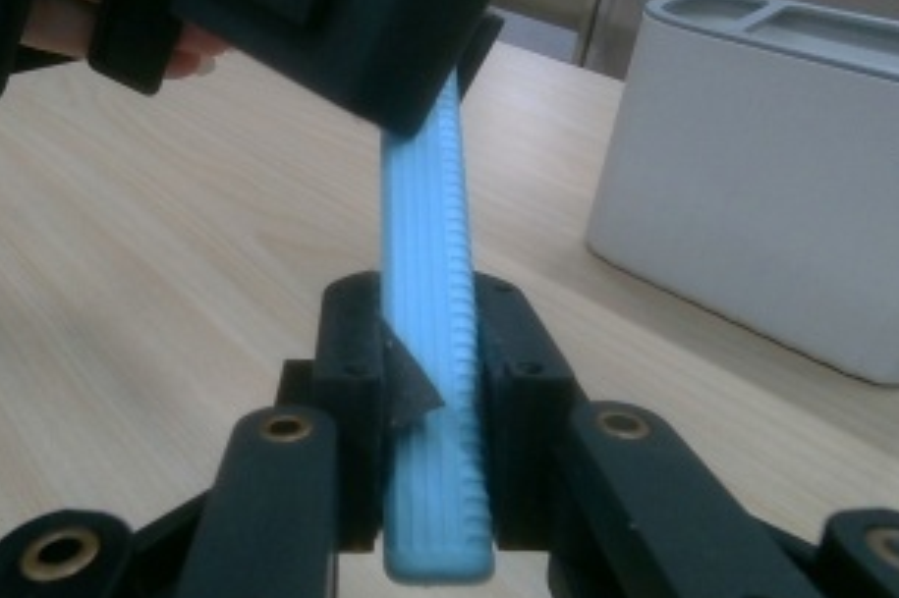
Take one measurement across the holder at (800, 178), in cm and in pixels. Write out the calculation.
Actual span ≈ 13.7 cm
Opposite edges: (772, 338), (835, 8)
Span in pixels = sqrt((835 - 772)^2 + (338 - 8)^2) = 336 px
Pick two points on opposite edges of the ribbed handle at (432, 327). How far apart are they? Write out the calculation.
Actual span ≈ 1.1 cm
Opposite edges: (390, 330), (475, 324)
Span in pixels = sqrt((475 - 390)^2 + (330 - 324)^2) = 85 px
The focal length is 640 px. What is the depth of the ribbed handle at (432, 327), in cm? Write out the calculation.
Distance from the camera = focal length * actual span / span in pixels = 640 * 1.1 / 85 = 8.3 cm
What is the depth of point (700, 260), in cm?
27.0
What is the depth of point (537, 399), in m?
0.070
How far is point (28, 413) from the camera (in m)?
0.219
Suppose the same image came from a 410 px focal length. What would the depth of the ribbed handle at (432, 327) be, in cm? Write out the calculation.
Distance from the camera = focal length * actual span / span in pixels = 410 * 1.1 / 85 = 5.3 cm
